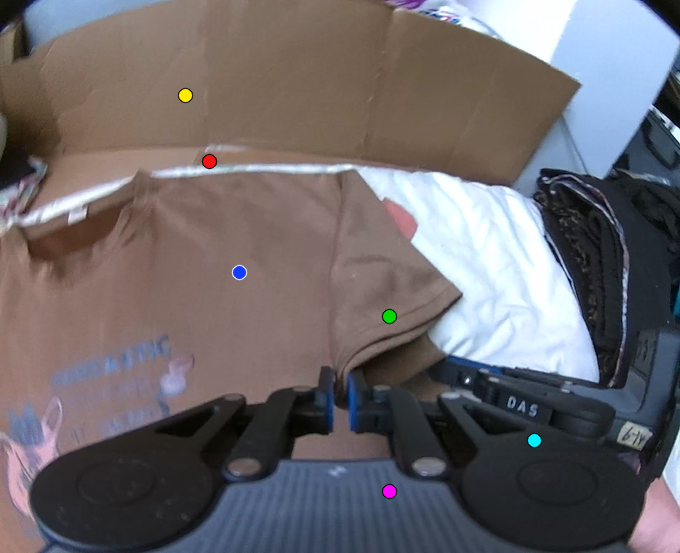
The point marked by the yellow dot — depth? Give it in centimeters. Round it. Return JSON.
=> {"answer_cm": 32}
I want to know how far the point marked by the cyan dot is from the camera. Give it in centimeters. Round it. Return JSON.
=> {"answer_cm": 6}
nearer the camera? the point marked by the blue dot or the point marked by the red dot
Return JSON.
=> {"answer": "point marked by the blue dot"}
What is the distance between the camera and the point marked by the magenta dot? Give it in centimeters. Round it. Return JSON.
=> {"answer_cm": 5}
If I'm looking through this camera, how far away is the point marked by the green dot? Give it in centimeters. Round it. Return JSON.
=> {"answer_cm": 20}
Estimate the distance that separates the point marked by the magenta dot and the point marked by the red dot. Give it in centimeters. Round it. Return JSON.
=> {"answer_cm": 42}
